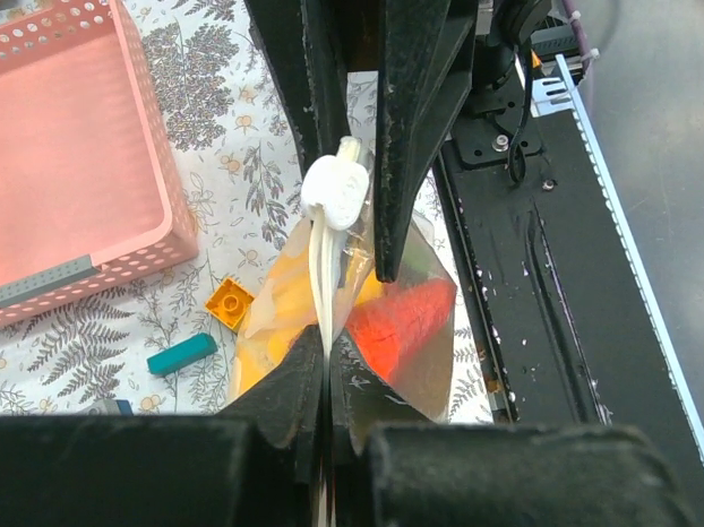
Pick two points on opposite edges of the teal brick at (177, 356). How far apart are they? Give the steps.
Real size: about 5.5 cm
Opposite edges: (148, 370), (214, 339)
Size in pixels = sqrt((214 - 148)^2 + (370 - 339)^2) = 73 px
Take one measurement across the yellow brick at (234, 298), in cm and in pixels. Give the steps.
Real size: about 3.4 cm
Opposite edges: (218, 320), (244, 287)
Size in pixels = sqrt((244 - 218)^2 + (320 - 287)^2) = 42 px
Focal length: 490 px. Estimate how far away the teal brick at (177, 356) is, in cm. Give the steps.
Distance from the camera = focal length * real size / size in pixels = 490 * 5.5 / 73 = 36.9 cm
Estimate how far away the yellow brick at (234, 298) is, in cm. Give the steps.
Distance from the camera = focal length * real size / size in pixels = 490 * 3.4 / 42 = 39.7 cm
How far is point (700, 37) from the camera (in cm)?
43.4
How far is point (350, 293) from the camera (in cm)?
12.9
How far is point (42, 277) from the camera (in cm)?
34.3
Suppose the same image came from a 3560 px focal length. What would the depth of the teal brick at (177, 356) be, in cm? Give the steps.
Distance from the camera = focal length * real size / size in pixels = 3560 * 5.5 / 73 = 268.2 cm
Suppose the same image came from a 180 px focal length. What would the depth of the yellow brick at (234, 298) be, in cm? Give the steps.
Distance from the camera = focal length * real size / size in pixels = 180 * 3.4 / 42 = 14.6 cm
